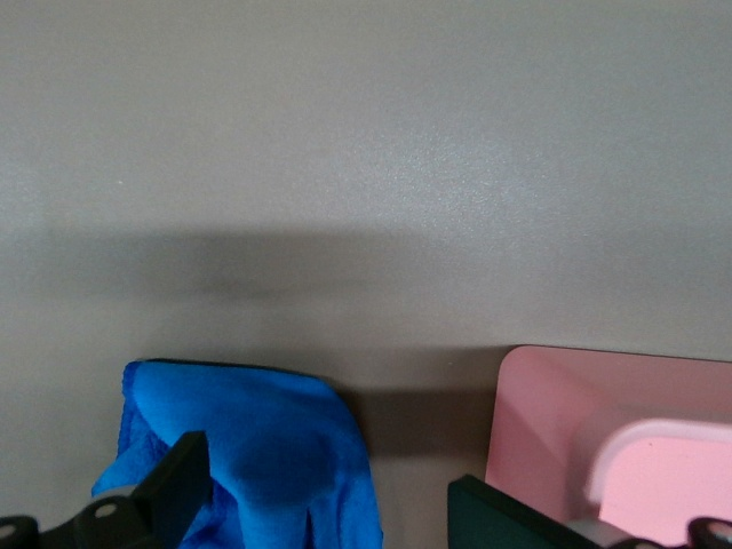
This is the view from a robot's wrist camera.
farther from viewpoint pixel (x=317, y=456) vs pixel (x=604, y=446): Pixel (x=317, y=456)
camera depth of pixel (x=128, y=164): 19 centimetres
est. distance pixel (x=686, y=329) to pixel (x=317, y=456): 18 centimetres
